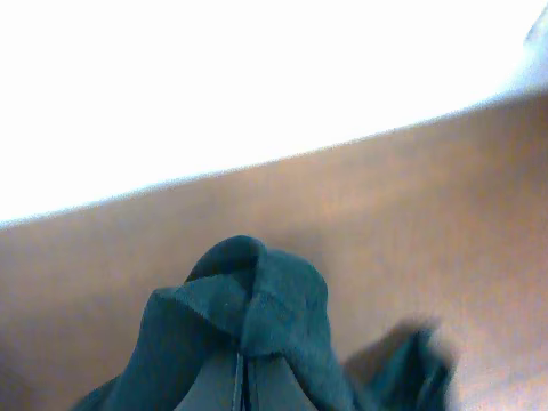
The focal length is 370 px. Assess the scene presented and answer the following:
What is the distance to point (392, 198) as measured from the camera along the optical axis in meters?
0.558

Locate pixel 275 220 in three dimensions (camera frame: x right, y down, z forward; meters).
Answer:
(0.001, 0.021, 0.503)

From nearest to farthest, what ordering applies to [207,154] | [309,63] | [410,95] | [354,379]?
1. [354,379]
2. [309,63]
3. [207,154]
4. [410,95]

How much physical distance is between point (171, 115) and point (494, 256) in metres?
0.462

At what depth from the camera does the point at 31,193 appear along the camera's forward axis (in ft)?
1.474

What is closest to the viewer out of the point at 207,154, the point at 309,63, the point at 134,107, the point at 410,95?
the point at 134,107

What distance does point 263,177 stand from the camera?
21.68 inches

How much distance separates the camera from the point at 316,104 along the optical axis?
0.558m

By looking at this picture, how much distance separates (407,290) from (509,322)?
0.121m

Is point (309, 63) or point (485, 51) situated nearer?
point (309, 63)

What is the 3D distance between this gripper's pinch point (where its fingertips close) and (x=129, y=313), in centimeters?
34.6

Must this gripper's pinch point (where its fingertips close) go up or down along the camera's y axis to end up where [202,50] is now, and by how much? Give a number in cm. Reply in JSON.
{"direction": "up", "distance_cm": 20.8}

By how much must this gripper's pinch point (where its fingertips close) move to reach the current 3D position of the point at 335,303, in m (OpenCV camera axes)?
(0.078, 0.080, 0.341)

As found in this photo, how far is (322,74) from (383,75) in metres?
0.115

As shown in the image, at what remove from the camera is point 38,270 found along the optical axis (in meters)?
0.411

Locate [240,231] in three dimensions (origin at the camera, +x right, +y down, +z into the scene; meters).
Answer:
(-0.045, 0.033, 0.484)

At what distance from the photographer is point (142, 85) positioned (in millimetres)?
409

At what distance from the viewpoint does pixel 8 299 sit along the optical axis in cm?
38.5

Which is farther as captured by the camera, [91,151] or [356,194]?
[356,194]

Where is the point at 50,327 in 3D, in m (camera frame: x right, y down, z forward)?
(-0.236, 0.128, 0.374)

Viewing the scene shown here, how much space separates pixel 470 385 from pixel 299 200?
0.956 ft

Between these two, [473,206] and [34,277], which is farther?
[473,206]

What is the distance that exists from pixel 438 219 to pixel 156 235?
1.282 feet

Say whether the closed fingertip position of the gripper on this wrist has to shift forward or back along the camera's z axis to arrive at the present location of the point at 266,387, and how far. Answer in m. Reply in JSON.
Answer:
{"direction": "back", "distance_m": 0.034}

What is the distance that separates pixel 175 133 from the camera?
0.481 metres

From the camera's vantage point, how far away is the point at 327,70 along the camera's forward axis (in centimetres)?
51.6

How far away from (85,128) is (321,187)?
326 millimetres
